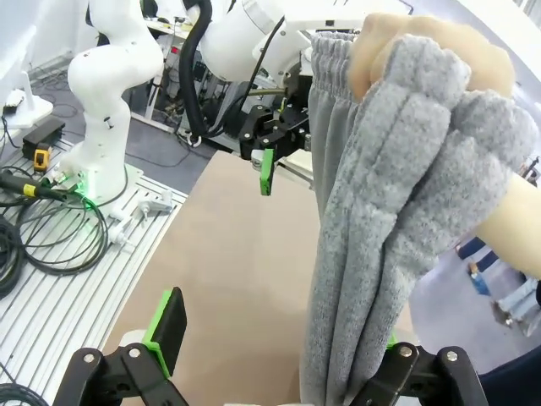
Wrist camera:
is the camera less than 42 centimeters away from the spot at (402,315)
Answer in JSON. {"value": false}
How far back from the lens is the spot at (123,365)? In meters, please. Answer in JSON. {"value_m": 0.081}
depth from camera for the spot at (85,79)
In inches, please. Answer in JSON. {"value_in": 18.0}
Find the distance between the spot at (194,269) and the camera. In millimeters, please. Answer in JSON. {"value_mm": 523}
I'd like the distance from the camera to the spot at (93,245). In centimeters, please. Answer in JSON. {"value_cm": 61.0}
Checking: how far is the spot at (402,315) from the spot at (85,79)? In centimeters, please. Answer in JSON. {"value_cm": 83.7}
